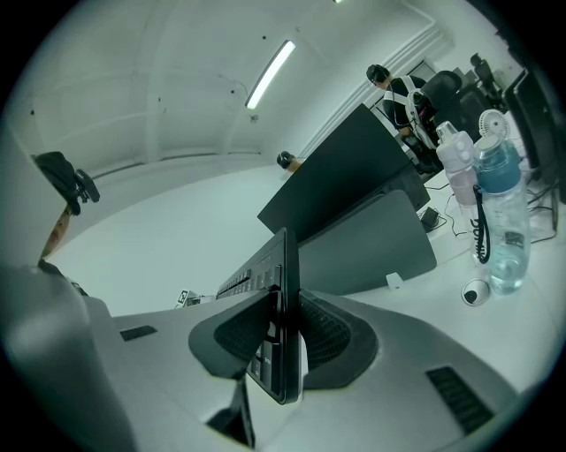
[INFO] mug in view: no
[INFO] keyboard visible: yes
